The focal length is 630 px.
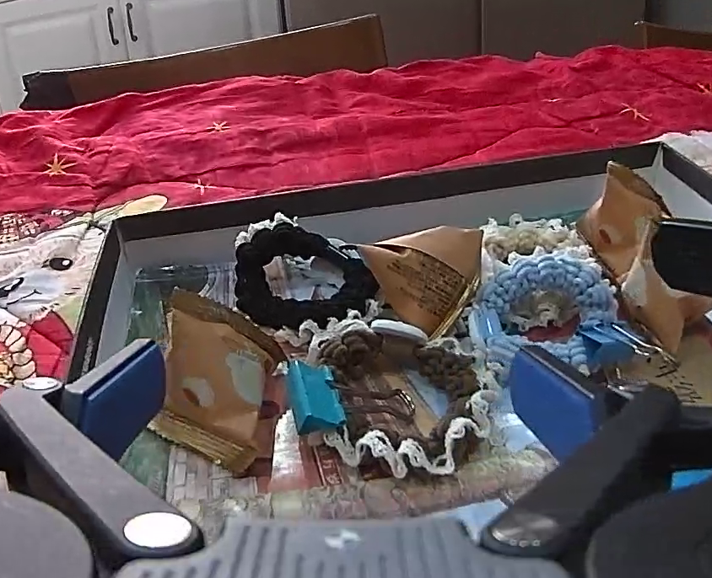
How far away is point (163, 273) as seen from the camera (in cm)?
31.1

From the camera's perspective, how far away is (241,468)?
21.7cm

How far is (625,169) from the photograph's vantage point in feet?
0.920

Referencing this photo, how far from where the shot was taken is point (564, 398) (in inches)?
4.69

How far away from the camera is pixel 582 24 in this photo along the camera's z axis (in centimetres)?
137.4

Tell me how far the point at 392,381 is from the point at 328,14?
4.047 ft

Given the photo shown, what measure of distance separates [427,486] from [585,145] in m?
0.314

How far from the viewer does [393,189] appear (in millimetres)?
324

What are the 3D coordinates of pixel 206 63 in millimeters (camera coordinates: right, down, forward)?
(-188, -278, 731)

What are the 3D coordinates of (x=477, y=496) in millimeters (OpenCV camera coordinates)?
(41, 71, 203)

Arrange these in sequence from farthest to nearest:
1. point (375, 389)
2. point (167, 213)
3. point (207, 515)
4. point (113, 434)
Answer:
point (167, 213), point (375, 389), point (207, 515), point (113, 434)

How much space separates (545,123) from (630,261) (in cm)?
22.9

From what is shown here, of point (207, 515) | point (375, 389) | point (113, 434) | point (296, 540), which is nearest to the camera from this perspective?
point (296, 540)

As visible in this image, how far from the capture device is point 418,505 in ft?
0.664

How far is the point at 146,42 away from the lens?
1.601 meters

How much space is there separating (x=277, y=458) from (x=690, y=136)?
0.382 meters

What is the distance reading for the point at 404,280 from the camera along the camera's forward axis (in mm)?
256

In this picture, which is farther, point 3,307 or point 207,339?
point 3,307

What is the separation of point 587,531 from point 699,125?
1.583 feet

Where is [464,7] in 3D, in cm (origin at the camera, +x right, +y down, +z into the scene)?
(25.3, -64.1, 132.3)

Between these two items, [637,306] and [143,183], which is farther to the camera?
[143,183]

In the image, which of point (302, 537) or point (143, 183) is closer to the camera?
point (302, 537)

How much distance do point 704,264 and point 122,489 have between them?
143mm
